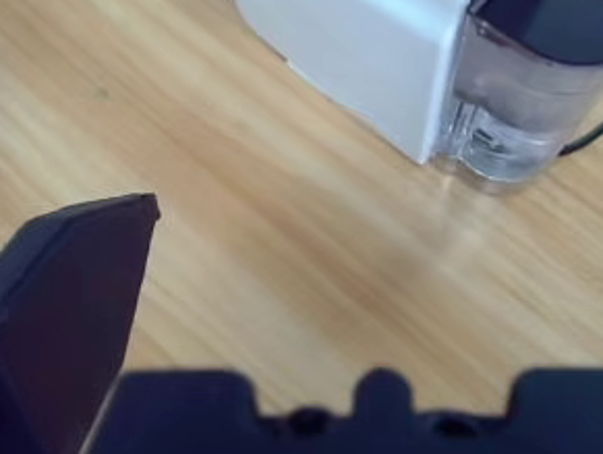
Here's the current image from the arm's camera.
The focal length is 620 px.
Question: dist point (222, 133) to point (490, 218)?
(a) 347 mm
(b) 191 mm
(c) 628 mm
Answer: (b)

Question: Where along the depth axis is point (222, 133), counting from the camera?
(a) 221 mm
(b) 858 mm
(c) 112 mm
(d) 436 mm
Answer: (d)

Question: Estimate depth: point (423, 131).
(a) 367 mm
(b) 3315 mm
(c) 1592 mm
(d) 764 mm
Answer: (a)

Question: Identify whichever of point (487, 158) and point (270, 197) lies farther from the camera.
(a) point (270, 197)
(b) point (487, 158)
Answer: (a)

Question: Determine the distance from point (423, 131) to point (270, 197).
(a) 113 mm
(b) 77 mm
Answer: (a)

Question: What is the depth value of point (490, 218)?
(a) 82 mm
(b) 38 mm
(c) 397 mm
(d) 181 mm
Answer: (c)

